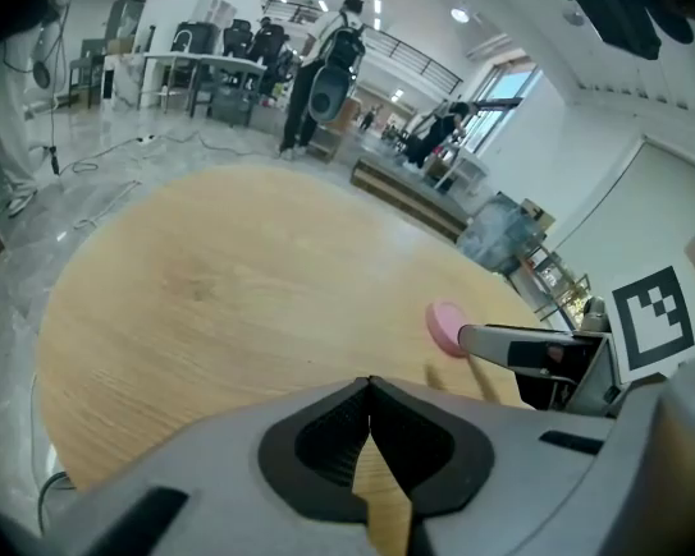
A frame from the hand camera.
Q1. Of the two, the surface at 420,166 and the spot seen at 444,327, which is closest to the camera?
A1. The closer one is the spot seen at 444,327.

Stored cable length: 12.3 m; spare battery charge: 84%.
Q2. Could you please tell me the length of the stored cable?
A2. 12.3 m

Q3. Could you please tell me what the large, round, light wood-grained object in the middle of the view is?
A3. It is a round wooden tabletop.

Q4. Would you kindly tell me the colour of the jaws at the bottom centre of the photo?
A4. The jaws are black.

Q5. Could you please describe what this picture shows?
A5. A wide-angle view over a gripper shows a round table with a small item held by another gripper on the right, in a bright indoor workspace with people and furniture in the background.

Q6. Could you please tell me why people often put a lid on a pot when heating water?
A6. A lid keeps the heat in, so the water boils faster.

